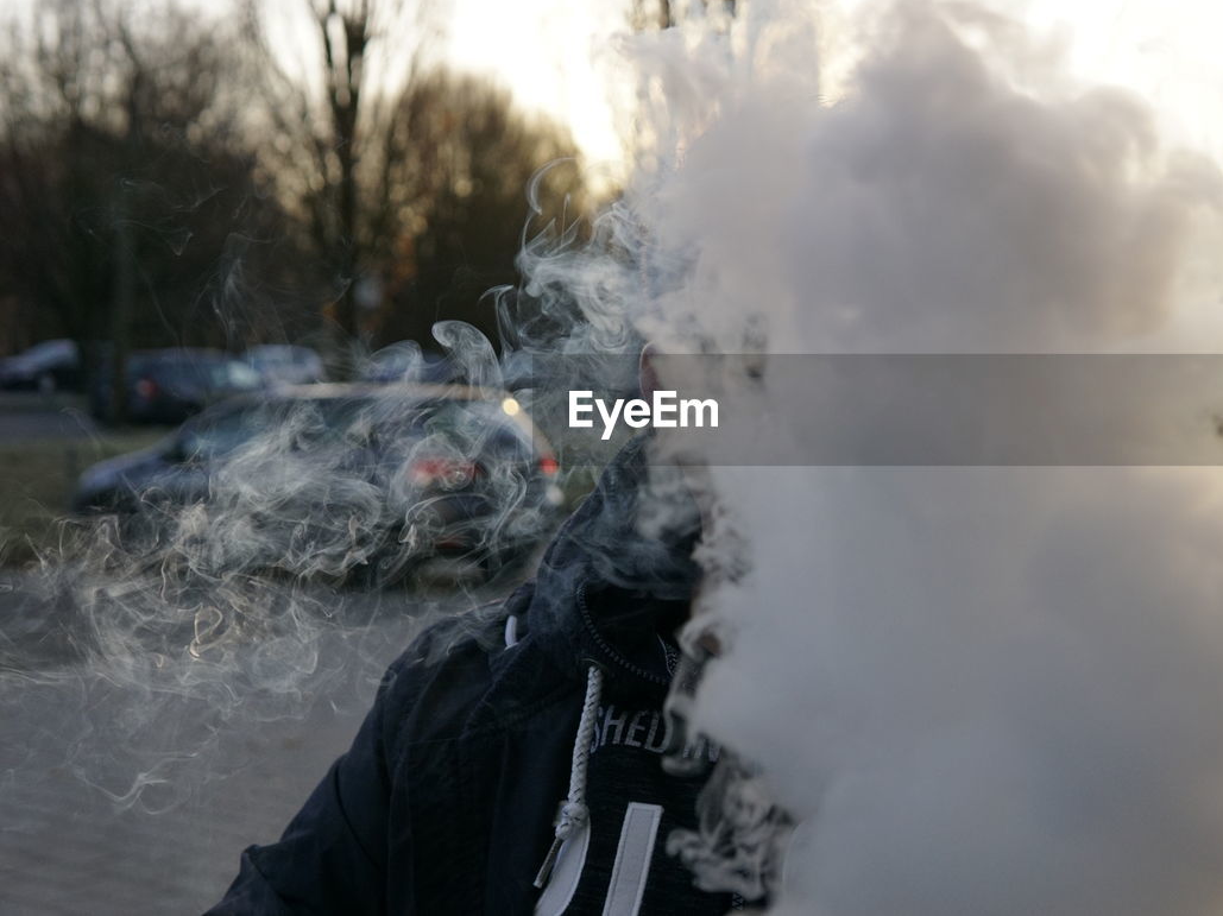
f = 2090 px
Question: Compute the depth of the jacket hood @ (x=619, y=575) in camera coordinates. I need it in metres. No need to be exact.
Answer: approximately 1.05 metres

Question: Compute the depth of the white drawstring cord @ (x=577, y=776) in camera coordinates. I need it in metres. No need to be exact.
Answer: approximately 1.02 metres

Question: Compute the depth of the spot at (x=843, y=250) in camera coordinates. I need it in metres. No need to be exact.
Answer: approximately 0.91 metres

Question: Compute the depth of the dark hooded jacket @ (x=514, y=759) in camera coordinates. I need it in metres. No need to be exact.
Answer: approximately 1.06 metres

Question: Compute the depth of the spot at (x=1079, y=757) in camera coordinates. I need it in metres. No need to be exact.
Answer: approximately 0.84 metres

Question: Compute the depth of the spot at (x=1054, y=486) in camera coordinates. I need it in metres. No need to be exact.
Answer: approximately 0.88 metres

